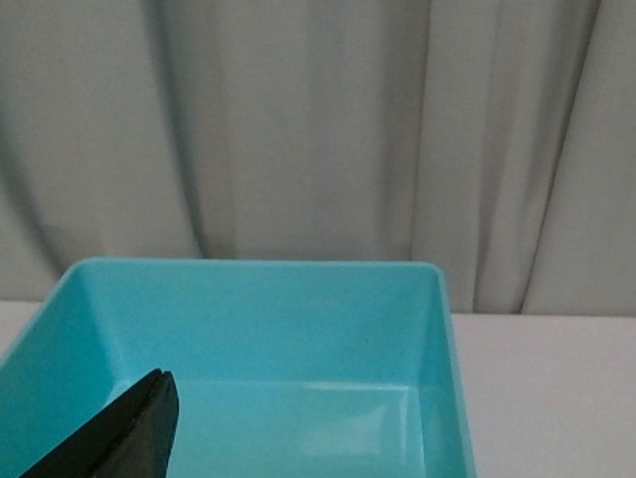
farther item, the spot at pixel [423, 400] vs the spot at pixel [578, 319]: The spot at pixel [578, 319].
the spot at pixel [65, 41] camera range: 412 mm.
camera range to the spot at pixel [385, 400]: 439 mm.
